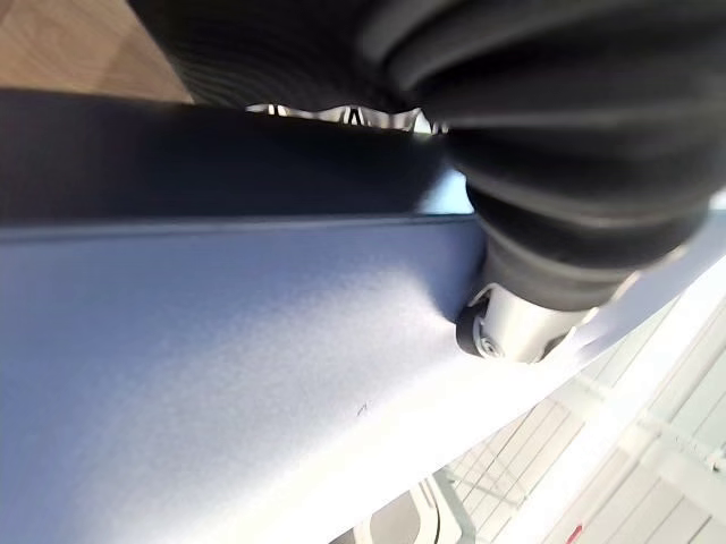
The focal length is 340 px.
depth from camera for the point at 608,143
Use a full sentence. The distance between the camera and the point at 608,143 comes out to 4.8 cm.
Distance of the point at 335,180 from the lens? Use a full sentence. The photo places the point at 335,180 at a depth of 6.6 cm.
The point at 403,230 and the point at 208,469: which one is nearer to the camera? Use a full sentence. In the depth comparison of the point at 403,230 and the point at 208,469, the closer one is the point at 403,230.
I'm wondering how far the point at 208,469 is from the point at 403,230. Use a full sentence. The segment joining the point at 403,230 and the point at 208,469 has a length of 7.9 cm.
